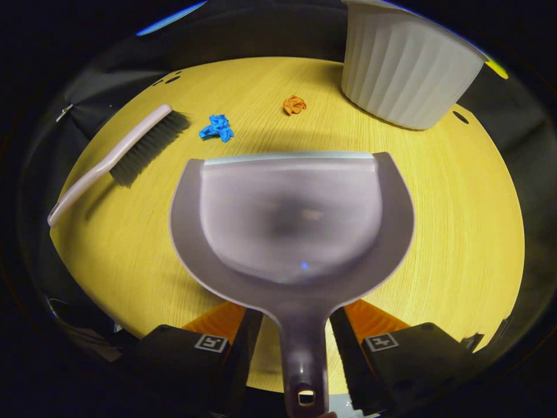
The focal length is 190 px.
How far into the scene is the spot at pixel x=368, y=83, counting from the camera?
a: 35.8 cm
b: 73.8 cm
c: 152.2 cm
d: 17.4 cm
Answer:
d
What depth does the camera see the spot at pixel x=316, y=239 at?
a: 15.4 cm
b: 9.0 cm
Answer:
a
Give me the range from the camera to the spot at pixel x=418, y=234.
a: 2.7 cm
b: 4.9 cm
c: 15.9 cm
d: 8.8 cm
Answer:
c
Of the spot at pixel x=219, y=143 and the spot at pixel x=373, y=237, which lies nearer to the camera?
a: the spot at pixel x=219, y=143
b: the spot at pixel x=373, y=237
Answer:
b
Give me the range from the camera to the spot at pixel x=442, y=146.
a: 20.3 cm
b: 42.1 cm
c: 60.7 cm
d: 29.2 cm
Answer:
a
